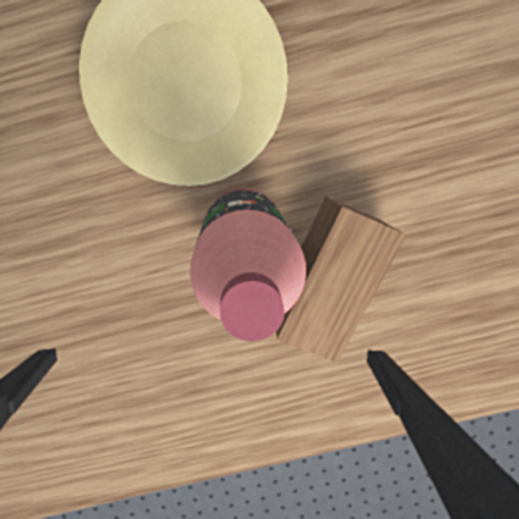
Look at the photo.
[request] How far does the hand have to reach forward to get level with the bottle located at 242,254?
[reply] Roughly 3.3in ahead of the tips.
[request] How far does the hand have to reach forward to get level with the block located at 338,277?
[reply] Roughly 7.3in ahead of the tips.
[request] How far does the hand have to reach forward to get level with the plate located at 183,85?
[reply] Roughly 9.4in ahead of the tips.
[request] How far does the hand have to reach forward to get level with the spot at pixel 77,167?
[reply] Roughly 9.5in ahead of the tips.
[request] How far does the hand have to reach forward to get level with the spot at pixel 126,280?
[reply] Roughly 9.5in ahead of the tips.
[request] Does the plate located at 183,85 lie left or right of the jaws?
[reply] Confirmed: left.
